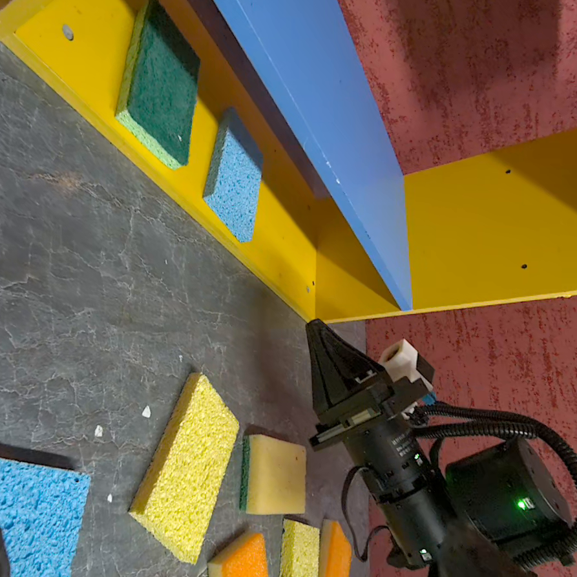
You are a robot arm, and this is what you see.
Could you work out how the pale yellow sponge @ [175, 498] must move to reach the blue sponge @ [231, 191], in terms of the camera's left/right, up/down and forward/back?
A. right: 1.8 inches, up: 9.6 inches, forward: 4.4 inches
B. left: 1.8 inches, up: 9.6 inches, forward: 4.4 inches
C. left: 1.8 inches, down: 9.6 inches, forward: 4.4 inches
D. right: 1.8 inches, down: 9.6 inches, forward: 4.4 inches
A
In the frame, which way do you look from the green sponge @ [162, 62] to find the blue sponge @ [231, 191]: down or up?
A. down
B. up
A
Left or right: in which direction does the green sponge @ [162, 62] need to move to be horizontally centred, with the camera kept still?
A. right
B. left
A
